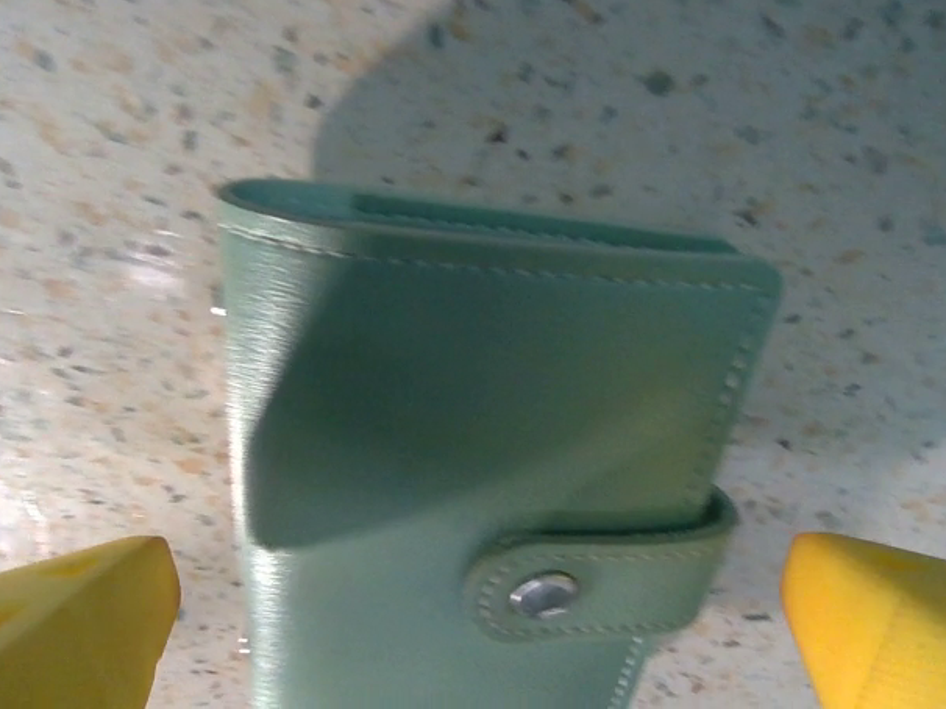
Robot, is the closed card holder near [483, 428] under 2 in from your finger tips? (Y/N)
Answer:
Y
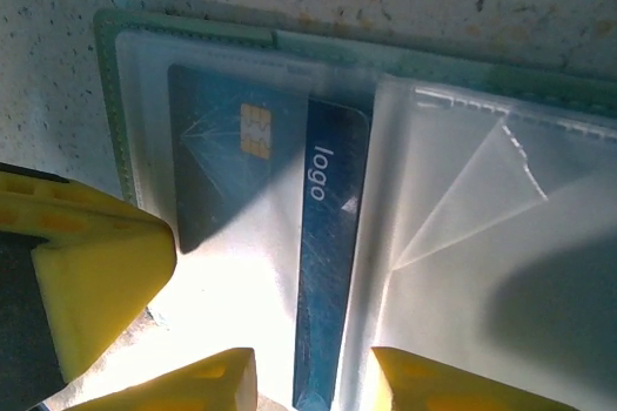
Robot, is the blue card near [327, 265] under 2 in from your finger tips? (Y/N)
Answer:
Y
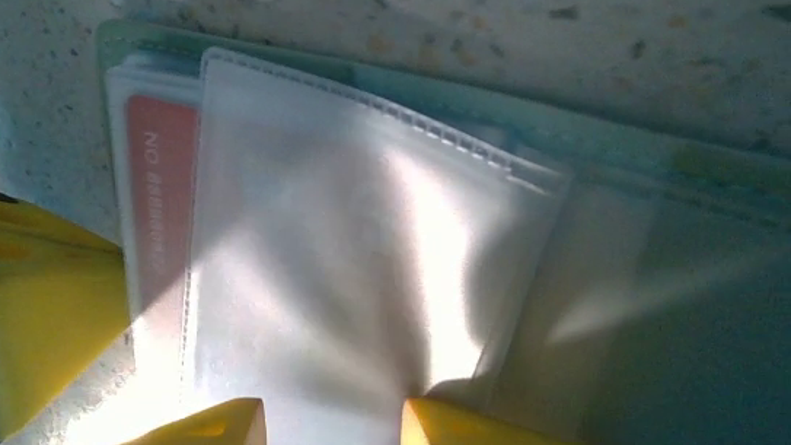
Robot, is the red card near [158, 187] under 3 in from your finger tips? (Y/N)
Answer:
Y
